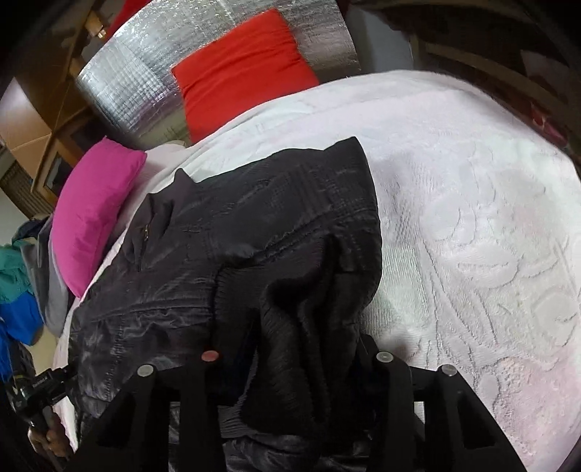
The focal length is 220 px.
Operator: Between the spot at pixel (x=423, y=91) and the spot at pixel (x=370, y=359), which is at greater depth?
Robot: The spot at pixel (x=423, y=91)
Operator: Looking at this photo, what's the depth of the spot at pixel (x=298, y=362) (centimeters)?
Robot: Approximately 8.9 cm
Operator: Guess how far the spot at pixel (x=364, y=318) is from the lens. [centimeters]
Robot: Approximately 13.2 cm
Operator: checking depth order, the spot at pixel (x=437, y=411) or the spot at pixel (x=264, y=130) nearer the camera?
Robot: The spot at pixel (x=437, y=411)
Operator: How far are the spot at pixel (x=264, y=130) and the spot at pixel (x=407, y=211) from each other (centimeters)?
Robot: Approximately 27.4 cm
